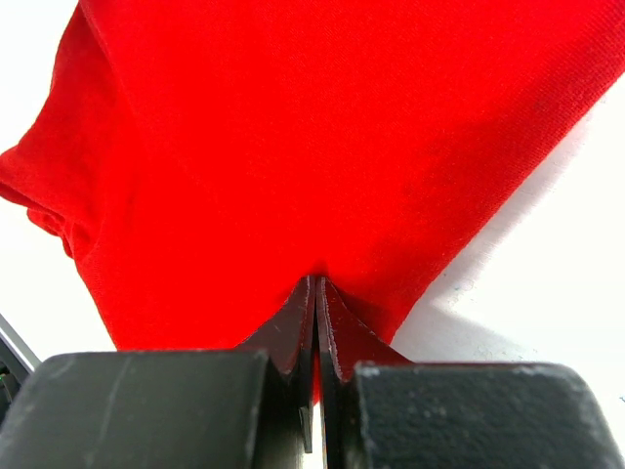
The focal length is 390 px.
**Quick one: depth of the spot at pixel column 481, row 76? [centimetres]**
~10.2 centimetres.

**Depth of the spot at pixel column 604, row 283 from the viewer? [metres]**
~0.103 metres.

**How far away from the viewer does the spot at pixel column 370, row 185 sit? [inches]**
~4.8 inches.

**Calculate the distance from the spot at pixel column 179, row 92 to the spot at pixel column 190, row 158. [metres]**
~0.027 metres.

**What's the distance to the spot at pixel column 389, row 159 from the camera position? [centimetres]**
~11.8 centimetres.

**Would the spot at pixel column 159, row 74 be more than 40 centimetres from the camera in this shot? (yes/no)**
No.

